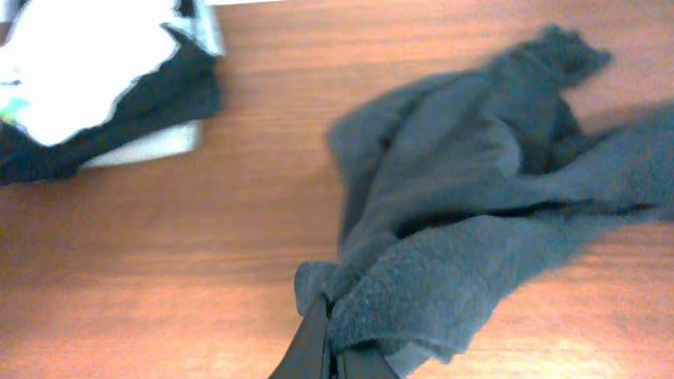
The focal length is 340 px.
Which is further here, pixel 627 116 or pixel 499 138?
pixel 627 116

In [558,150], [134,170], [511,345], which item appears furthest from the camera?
[134,170]

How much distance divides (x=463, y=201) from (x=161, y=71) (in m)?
0.348

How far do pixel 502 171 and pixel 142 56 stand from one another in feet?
1.281

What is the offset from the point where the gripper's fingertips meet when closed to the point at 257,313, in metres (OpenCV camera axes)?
(-0.072, 0.078, 0.214)

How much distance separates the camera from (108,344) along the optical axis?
0.306 meters

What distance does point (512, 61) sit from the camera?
0.401 meters

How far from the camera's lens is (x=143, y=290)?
32.7cm

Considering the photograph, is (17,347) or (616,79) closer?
(17,347)

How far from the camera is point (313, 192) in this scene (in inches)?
14.26

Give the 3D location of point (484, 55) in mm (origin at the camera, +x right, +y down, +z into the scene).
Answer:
(187, -172, 433)

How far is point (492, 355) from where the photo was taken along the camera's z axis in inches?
10.97

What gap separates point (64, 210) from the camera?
376mm

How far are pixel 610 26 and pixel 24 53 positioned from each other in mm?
724

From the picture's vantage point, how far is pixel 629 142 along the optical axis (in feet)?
1.047

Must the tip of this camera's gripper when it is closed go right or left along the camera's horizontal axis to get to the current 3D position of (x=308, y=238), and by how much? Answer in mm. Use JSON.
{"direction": "left", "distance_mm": 29}

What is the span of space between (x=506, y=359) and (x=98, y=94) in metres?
0.486

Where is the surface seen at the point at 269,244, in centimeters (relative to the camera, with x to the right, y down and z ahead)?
(-6.9, 5.4, 33.9)

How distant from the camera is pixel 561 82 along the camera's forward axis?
15.29 inches

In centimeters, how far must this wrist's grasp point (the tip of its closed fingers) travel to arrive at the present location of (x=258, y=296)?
24.1

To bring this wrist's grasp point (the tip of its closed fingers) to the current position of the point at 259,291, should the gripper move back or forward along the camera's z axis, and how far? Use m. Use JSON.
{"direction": "forward", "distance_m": 0.223}

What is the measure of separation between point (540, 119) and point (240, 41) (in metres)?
0.396

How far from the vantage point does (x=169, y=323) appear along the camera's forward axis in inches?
12.23

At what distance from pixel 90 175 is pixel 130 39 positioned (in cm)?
16.2

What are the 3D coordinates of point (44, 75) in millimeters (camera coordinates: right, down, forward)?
(-336, -132, 387)

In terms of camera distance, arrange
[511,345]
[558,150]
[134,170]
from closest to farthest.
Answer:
[511,345] → [558,150] → [134,170]

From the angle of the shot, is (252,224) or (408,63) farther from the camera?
(408,63)
